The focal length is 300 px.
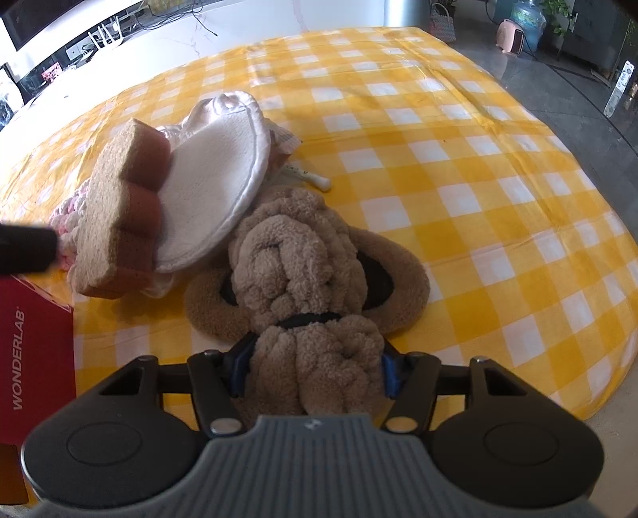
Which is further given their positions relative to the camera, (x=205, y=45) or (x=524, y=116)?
(x=205, y=45)

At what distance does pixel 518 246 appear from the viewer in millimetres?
182

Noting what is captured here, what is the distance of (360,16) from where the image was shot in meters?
1.164

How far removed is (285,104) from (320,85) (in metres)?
0.053

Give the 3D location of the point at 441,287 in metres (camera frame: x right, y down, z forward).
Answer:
(0.079, 0.011, 0.174)

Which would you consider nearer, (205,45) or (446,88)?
(446,88)

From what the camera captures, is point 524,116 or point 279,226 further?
point 524,116

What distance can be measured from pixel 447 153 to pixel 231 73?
290 mm

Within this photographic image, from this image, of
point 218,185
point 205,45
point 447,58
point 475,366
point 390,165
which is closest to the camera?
point 475,366

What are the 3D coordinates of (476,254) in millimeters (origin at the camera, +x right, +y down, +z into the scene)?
(110, -10, 182)

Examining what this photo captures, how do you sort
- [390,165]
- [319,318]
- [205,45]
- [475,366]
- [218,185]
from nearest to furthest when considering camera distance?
1. [475,366]
2. [319,318]
3. [218,185]
4. [390,165]
5. [205,45]

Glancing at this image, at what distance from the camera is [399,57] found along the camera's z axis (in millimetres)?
315

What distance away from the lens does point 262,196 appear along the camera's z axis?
0.518 ft

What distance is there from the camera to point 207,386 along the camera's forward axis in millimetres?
72

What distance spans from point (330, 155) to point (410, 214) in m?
0.083

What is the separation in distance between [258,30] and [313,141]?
4.762 feet

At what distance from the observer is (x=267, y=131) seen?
0.160 meters

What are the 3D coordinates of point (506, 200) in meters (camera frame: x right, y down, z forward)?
(0.154, -0.055, 0.200)

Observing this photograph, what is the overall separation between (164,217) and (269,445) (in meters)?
0.156

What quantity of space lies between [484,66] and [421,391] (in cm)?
173.1

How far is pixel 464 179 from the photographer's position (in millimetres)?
211

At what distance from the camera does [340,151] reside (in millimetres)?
233

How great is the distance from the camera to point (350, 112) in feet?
0.845
